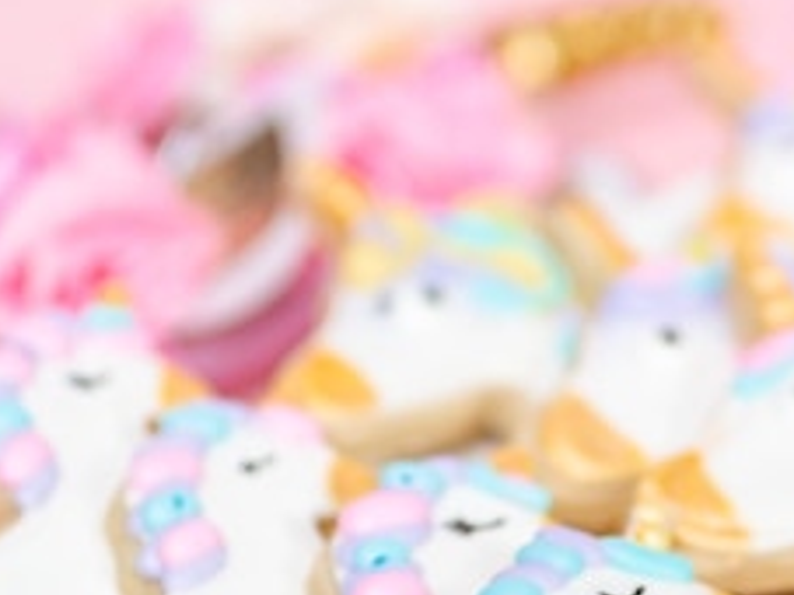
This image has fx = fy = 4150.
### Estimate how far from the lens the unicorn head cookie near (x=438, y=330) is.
63.6 cm.

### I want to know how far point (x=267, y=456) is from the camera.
57.9 cm.

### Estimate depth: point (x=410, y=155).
73.4 cm.

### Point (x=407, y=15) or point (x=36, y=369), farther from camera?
Point (x=407, y=15).

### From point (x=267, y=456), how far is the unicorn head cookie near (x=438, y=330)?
6.3 cm.

